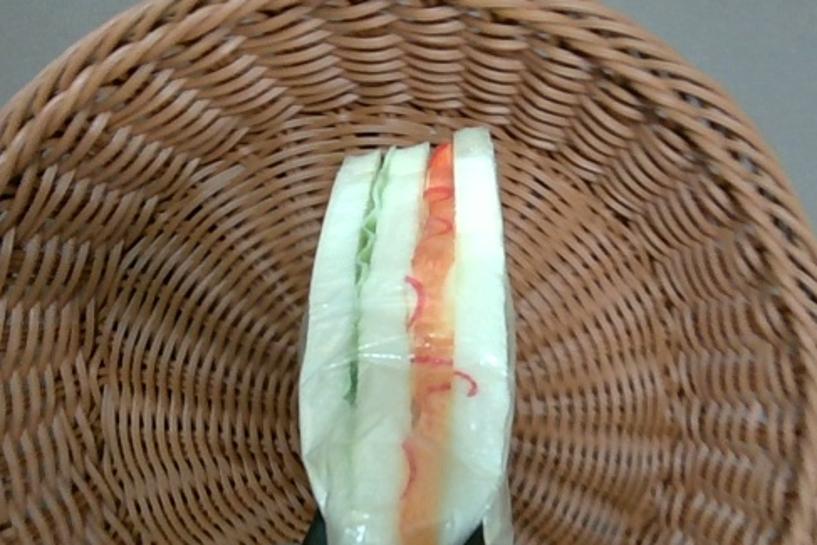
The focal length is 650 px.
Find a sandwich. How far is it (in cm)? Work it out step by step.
Position in the image: (416, 386)
Edges: (301, 418), (511, 413)
Apparent size = √((511 − 301)² + (418 − 413)²) = 210 px
Real size ≈ 4.5 cm
Distance = focal length × real size / apparent size = 650 × 4.5 / 210 = 13.9 cm
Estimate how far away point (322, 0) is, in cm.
18.3
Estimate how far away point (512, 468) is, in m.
0.244
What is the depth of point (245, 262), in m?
0.231
